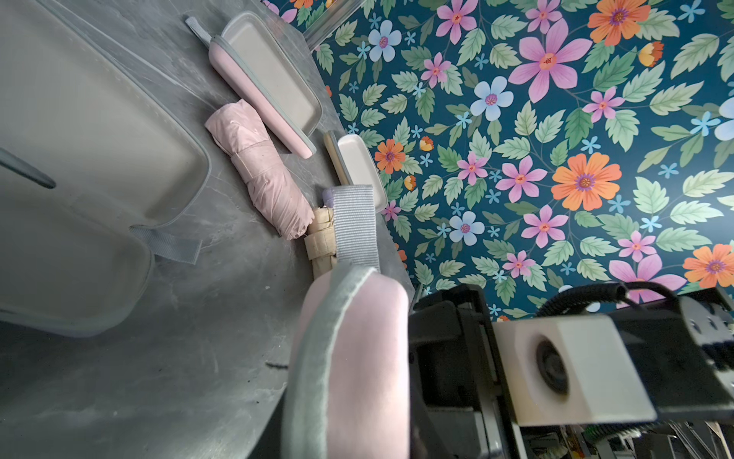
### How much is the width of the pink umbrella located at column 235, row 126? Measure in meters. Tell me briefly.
The width of the pink umbrella located at column 235, row 126 is 0.050 metres.

